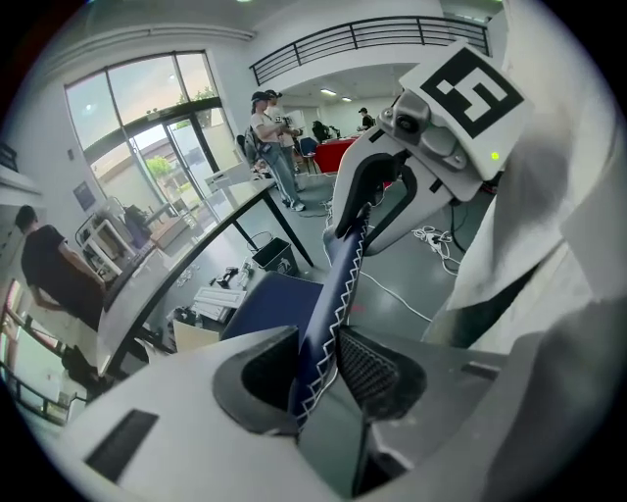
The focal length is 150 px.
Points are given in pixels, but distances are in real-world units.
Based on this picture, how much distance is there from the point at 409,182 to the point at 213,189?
410.0 cm

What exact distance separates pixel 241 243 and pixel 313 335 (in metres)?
1.99

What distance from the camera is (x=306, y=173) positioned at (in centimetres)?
334.8

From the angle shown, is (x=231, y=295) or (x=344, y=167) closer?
(x=344, y=167)

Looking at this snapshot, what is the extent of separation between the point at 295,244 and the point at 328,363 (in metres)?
0.98

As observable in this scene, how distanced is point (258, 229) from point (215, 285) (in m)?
0.94

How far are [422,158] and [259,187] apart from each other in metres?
0.75

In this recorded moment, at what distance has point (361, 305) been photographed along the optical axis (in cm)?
93.7

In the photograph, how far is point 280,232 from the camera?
1790mm

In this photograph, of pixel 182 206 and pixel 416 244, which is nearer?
pixel 182 206

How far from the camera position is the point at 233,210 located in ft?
1.80

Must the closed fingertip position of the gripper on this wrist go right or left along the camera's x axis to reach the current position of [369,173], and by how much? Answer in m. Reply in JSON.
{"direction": "right", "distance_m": 0.044}

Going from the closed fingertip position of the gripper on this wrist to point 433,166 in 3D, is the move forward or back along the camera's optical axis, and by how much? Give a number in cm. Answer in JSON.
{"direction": "back", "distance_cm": 2.1}

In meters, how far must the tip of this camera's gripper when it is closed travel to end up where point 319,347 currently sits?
0.02

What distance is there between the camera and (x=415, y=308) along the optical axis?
0.82 meters

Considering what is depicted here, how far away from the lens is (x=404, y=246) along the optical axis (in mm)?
1190

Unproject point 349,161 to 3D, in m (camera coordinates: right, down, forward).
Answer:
(0.031, -0.085, 0.125)

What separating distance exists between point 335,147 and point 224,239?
1.93 m

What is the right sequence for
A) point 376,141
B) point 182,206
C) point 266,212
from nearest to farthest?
point 376,141
point 182,206
point 266,212

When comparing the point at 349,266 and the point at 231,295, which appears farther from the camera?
the point at 231,295

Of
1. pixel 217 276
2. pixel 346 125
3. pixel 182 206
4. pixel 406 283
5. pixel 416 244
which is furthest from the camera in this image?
pixel 346 125

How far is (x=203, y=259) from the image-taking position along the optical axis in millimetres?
1781

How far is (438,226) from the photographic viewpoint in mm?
1234

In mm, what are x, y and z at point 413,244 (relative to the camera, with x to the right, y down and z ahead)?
(872, -60, 1178)

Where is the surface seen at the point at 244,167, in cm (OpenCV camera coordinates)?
(-158.7, -187.4, 284.3)

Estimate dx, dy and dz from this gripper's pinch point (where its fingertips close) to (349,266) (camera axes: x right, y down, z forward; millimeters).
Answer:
(21, -41, 15)

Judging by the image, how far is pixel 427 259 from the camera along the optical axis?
1.04 m
